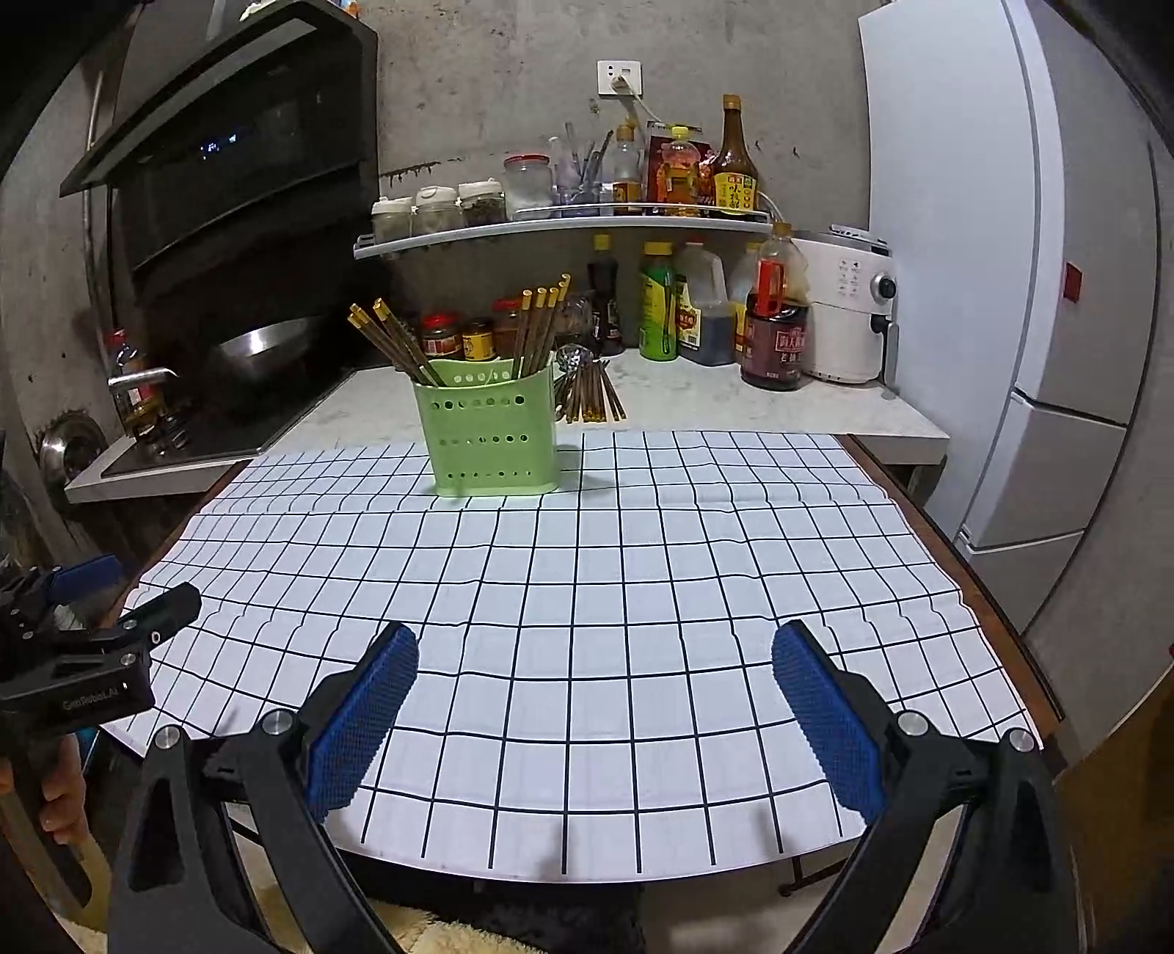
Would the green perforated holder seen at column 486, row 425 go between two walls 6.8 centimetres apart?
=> no
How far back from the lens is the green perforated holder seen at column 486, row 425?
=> 43.8 centimetres
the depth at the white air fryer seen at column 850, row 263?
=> 62.3 centimetres
